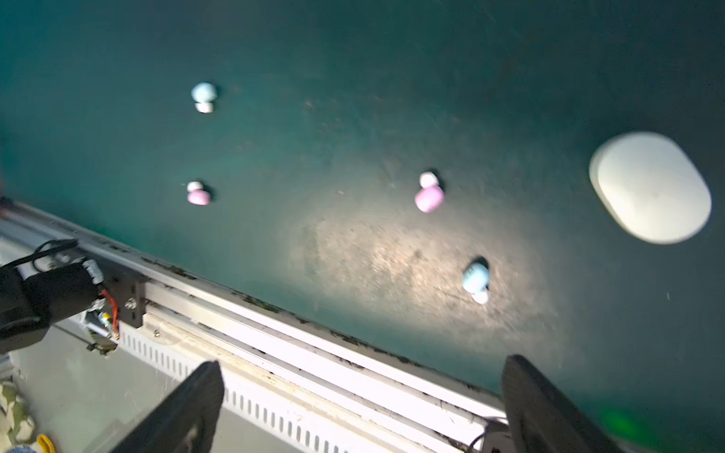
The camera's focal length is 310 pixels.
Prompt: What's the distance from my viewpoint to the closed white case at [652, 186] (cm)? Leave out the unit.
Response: 17.8

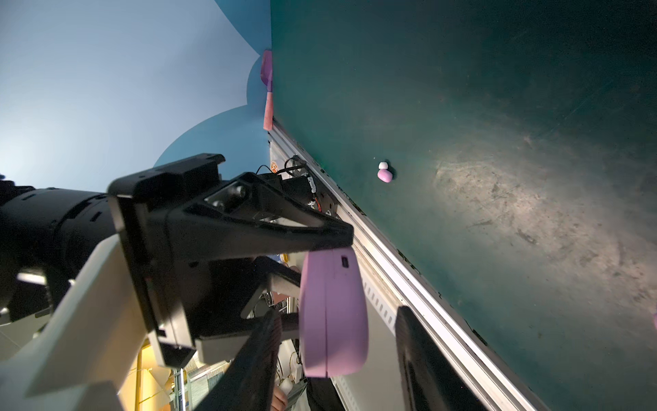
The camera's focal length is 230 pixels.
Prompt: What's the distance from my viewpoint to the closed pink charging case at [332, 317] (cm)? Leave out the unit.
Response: 9.4

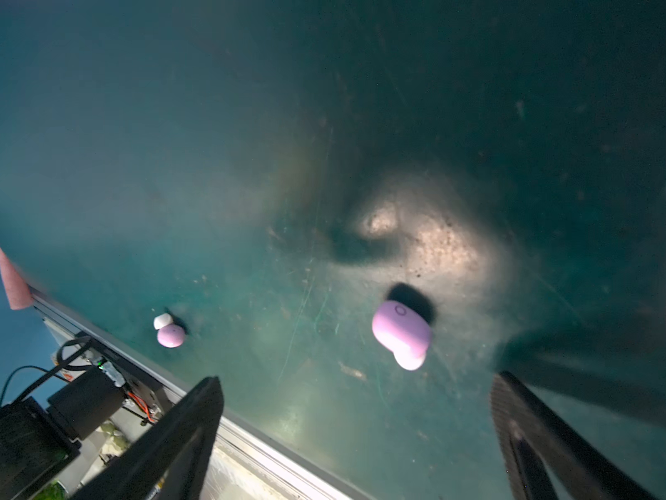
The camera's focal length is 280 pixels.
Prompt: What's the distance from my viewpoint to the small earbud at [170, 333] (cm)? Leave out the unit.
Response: 22.3

